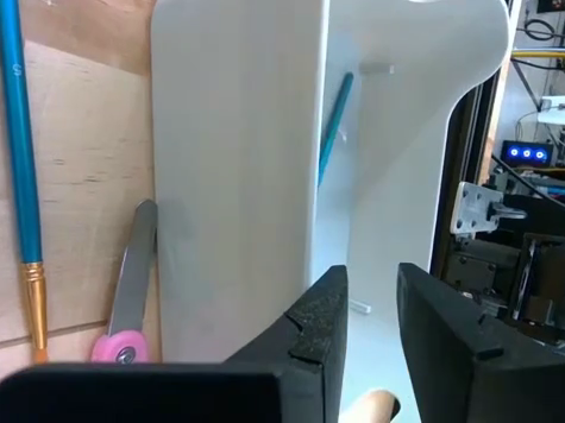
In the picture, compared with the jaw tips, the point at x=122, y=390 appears lower.
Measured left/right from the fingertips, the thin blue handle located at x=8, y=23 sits 0.093 m left.
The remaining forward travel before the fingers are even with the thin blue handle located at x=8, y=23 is 0.011 m.
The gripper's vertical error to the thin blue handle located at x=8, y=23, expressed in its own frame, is 0.068 m up.
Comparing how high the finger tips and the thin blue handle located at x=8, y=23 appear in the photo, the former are lower.
